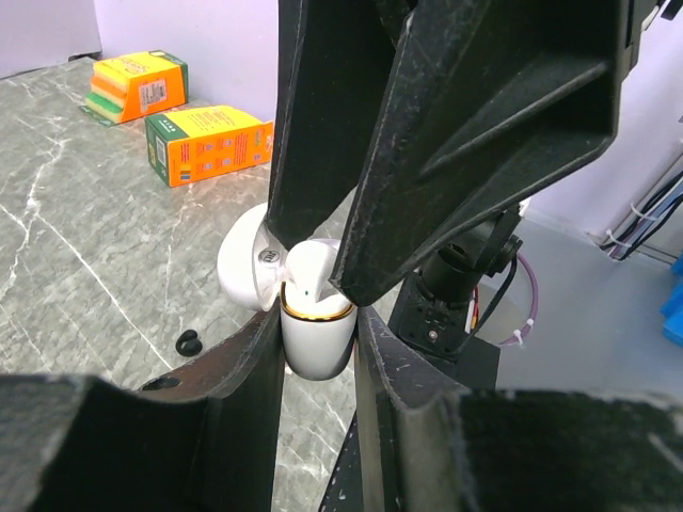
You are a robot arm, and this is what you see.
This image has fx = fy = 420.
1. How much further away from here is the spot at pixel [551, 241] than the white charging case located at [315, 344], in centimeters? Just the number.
53.7
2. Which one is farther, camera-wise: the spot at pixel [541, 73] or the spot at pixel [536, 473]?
spot at pixel [541, 73]
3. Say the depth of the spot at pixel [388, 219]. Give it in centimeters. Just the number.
9.3
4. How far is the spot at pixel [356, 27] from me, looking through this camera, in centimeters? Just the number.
11.3
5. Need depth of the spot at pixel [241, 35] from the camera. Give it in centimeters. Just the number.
70.6
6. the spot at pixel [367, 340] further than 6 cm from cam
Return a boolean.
True
